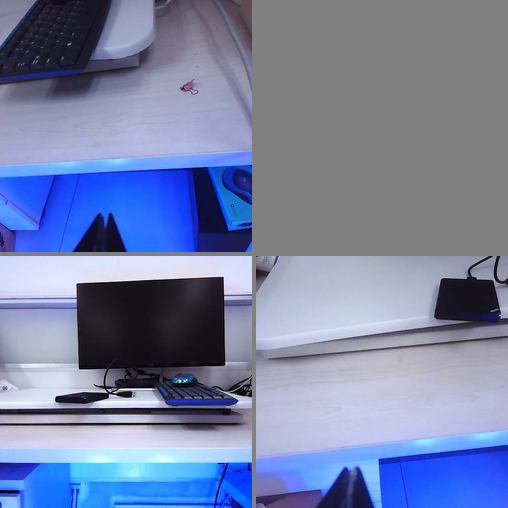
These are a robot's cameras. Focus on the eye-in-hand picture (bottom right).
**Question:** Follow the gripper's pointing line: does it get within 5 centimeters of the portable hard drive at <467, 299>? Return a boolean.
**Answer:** false

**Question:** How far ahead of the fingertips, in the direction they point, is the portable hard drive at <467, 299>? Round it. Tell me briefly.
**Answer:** Around 29 centimeters forward.

